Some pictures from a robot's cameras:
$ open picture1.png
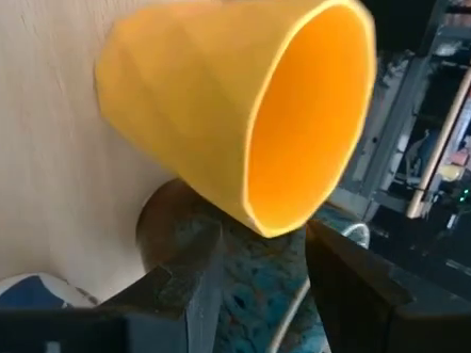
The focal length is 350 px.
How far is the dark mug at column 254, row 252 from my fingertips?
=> 49 mm
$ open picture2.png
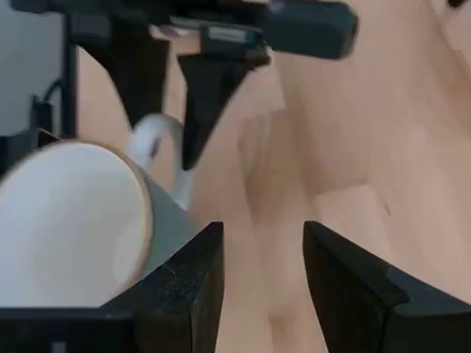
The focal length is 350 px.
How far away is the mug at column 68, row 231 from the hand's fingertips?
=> 102 mm
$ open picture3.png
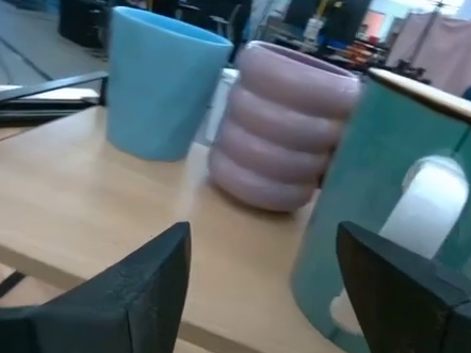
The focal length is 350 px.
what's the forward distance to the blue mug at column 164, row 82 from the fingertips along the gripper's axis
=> 150 mm
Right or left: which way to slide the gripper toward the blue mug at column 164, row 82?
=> Left
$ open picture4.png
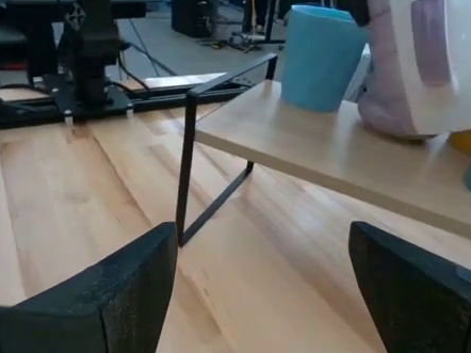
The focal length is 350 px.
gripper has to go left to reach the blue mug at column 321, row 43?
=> No
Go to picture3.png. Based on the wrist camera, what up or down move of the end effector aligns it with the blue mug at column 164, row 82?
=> Up: 32 mm
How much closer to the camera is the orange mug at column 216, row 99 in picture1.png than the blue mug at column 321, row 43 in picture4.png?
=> 234 mm
